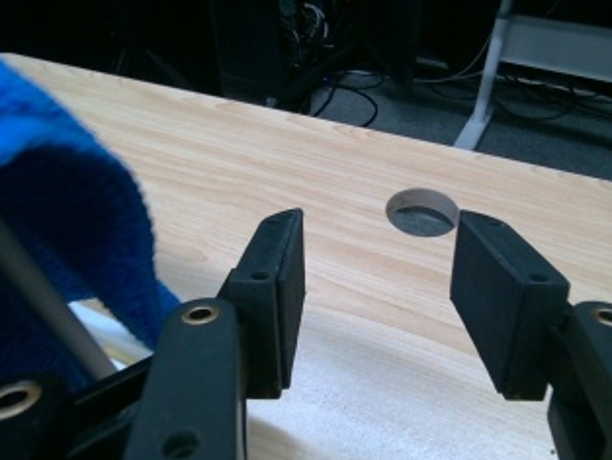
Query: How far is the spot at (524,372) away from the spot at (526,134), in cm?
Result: It's about 160 centimetres.
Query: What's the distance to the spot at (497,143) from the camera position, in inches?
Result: The spot at (497,143) sits about 56 inches away.
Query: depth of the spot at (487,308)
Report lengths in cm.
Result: The camera is 9 centimetres from the spot at (487,308).
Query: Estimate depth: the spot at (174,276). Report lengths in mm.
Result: It's 261 millimetres away.
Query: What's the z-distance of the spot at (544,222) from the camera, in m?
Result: I'd estimate 0.27 metres.
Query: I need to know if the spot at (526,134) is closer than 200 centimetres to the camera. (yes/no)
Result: yes
